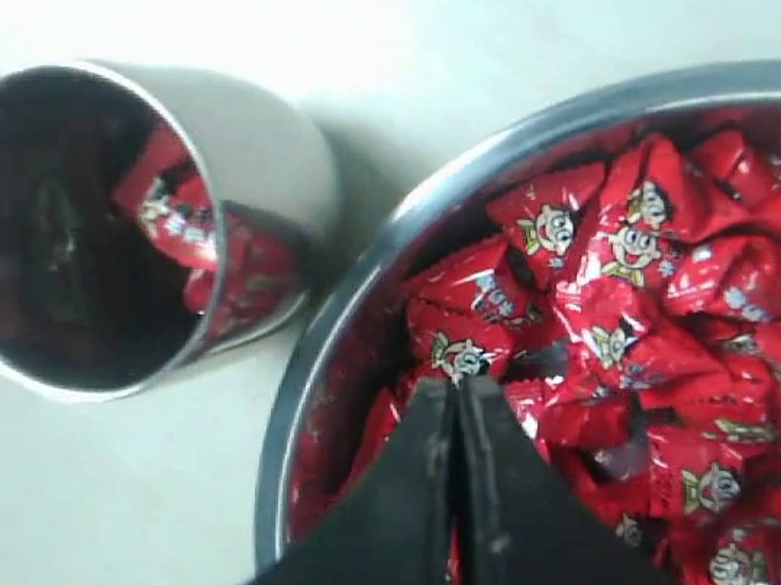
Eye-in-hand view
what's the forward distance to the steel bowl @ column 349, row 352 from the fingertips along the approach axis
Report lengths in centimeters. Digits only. 5.7
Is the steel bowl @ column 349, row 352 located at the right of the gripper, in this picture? no
